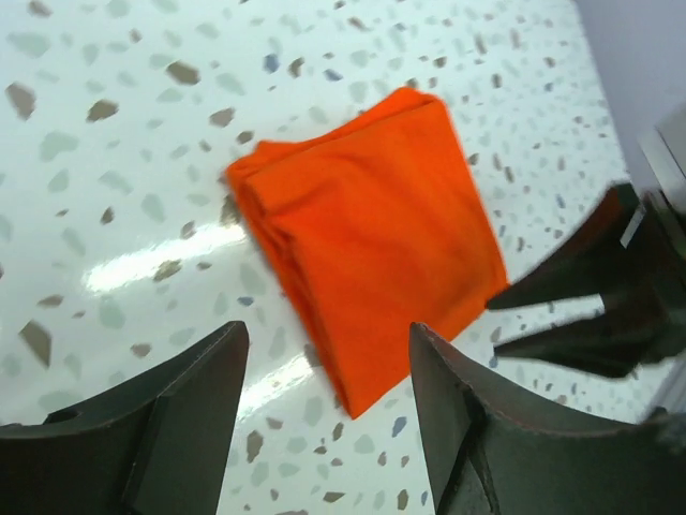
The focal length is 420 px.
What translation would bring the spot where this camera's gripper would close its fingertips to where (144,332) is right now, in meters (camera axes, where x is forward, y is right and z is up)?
(0.112, -0.121, -0.020)

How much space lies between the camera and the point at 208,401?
10.6 cm

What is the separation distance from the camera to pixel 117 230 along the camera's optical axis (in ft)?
0.85

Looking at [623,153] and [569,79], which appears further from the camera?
[623,153]

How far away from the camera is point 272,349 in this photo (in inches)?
11.96

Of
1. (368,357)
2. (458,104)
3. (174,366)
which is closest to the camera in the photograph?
(174,366)

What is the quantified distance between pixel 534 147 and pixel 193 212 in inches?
16.48

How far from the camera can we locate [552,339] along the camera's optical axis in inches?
9.87

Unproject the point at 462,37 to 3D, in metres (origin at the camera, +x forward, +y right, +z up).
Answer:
(0.462, 0.125, 0.249)

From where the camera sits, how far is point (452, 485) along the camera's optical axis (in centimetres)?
9.1

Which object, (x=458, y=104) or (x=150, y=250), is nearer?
(x=150, y=250)

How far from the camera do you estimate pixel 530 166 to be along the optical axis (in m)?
0.50

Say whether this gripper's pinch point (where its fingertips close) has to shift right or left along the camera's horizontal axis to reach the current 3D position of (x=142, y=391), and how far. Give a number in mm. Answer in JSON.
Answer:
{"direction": "left", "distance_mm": 35}

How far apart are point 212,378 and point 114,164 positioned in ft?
0.69

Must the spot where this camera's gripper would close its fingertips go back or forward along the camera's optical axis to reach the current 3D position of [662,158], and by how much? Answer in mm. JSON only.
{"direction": "forward", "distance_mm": 26}

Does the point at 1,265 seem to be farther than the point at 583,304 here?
No

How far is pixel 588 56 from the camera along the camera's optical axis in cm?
61.7

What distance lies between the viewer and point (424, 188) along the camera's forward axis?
37.7 centimetres

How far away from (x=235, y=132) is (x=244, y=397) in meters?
0.19

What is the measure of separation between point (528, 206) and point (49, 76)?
465 millimetres

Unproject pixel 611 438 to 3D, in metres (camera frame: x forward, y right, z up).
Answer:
(0.042, 0.026, -0.018)

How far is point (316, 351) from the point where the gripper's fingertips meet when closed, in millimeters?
180

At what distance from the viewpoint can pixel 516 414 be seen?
7.2cm

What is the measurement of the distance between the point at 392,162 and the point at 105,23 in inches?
8.93

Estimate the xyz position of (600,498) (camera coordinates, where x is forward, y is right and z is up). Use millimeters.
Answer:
(45, 28, -26)

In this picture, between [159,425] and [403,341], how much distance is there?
29.0 cm

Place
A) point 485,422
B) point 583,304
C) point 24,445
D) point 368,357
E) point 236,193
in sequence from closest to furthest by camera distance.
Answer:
point 24,445 → point 485,422 → point 236,193 → point 368,357 → point 583,304
